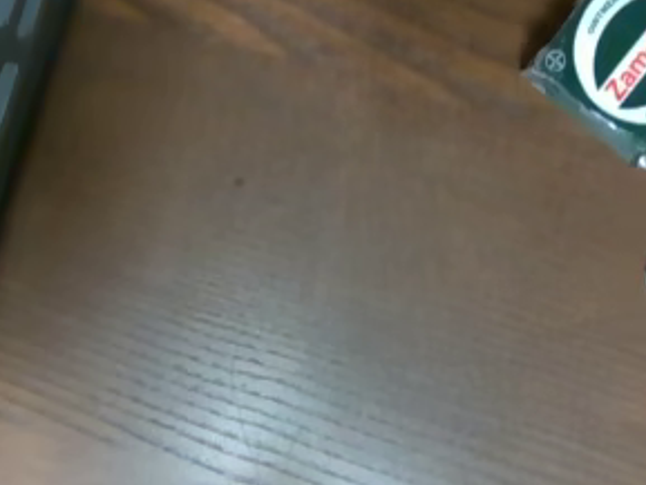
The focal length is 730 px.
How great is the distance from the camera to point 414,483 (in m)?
0.309

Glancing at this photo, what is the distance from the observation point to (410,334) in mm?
304

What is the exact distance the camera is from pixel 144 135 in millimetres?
306

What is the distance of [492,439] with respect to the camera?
0.305 m

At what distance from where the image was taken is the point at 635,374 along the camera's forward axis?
0.977ft

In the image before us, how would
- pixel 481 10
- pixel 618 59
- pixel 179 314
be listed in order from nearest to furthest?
pixel 618 59 → pixel 481 10 → pixel 179 314

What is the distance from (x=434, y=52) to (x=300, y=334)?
0.129 m

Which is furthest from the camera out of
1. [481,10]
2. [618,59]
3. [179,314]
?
[179,314]

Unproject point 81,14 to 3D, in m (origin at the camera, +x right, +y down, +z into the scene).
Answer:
(-0.100, -0.095, 0.304)

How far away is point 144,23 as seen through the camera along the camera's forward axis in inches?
11.90

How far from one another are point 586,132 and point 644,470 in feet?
0.470

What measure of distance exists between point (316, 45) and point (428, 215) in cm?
8.3

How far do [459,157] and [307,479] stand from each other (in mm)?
151

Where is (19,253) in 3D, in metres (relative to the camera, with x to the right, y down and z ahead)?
(-0.131, 0.005, 0.315)

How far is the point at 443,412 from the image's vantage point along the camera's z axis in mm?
305

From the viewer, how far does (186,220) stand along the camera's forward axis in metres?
0.308

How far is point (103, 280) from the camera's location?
12.31 inches

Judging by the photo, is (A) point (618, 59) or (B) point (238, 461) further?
(B) point (238, 461)

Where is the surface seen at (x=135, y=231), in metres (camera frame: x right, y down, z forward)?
(-0.079, -0.005, 0.310)

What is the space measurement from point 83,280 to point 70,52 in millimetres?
96

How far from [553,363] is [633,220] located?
0.221ft

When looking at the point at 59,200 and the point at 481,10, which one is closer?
the point at 481,10

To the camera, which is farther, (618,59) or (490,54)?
(490,54)
